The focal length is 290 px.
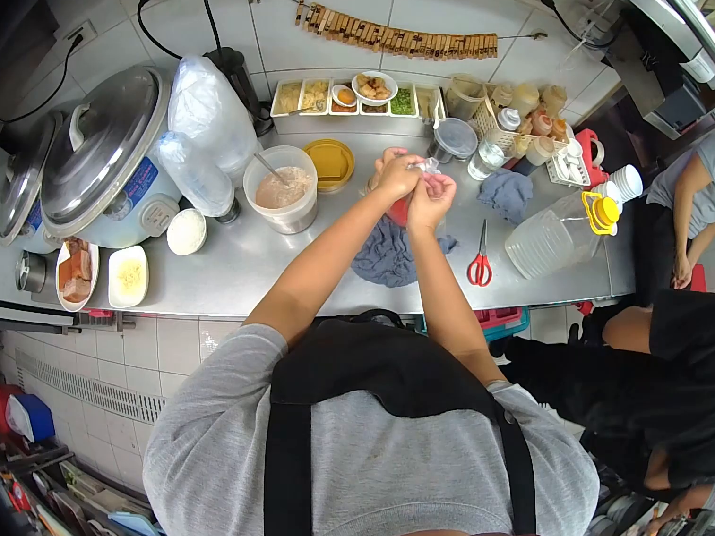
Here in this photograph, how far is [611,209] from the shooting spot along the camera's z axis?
1.212 ft

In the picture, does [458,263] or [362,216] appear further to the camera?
[458,263]

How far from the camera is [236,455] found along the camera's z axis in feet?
0.489

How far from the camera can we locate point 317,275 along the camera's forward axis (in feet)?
1.239

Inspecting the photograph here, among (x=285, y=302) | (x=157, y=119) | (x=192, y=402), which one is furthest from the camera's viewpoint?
(x=157, y=119)

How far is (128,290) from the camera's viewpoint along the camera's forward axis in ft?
1.871

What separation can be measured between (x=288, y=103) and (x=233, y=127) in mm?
200

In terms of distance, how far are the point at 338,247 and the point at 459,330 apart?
0.685 feet

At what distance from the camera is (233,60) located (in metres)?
0.475

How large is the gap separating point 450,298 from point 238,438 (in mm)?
348

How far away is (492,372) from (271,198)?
0.516 meters

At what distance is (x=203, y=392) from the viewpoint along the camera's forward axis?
0.609 ft

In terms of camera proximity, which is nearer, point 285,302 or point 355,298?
point 285,302

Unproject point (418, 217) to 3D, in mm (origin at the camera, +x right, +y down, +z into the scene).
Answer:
(101, -84, 470)

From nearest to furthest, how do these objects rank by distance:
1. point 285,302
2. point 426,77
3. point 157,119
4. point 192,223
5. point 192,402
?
1. point 192,402
2. point 285,302
3. point 157,119
4. point 192,223
5. point 426,77

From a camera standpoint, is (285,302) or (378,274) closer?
(285,302)

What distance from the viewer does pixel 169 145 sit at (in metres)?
0.355

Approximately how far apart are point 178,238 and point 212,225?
9.8 centimetres

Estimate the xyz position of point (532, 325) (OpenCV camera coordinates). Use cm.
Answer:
(99.2, 33.4, 141.7)

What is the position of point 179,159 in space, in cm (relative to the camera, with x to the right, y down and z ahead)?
(-28.2, -16.7, 36.9)

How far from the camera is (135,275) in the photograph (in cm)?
58.3

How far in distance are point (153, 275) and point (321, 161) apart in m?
0.508

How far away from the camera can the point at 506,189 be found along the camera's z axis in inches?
26.28
